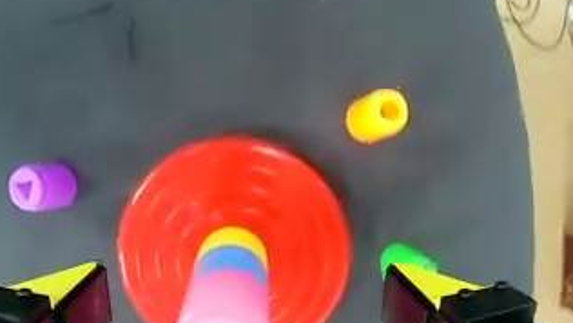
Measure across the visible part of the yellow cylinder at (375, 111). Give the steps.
True size ≈ 3.0 cm
Edge pixels: (370, 93), (384, 136)
Apparent size = √((384 - 370)² + (136 - 93)²) = 45 px
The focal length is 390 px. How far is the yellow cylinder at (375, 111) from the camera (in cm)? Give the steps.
Depth = focal length × true size / apparent size = 390 × 3.0 / 45 = 26.0 cm
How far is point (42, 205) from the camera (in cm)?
23.6
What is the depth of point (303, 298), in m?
0.26
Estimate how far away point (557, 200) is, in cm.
106.2
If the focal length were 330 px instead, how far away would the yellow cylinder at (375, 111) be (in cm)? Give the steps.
Depth = focal length × true size / apparent size = 330 × 3.0 / 45 = 22.0 cm
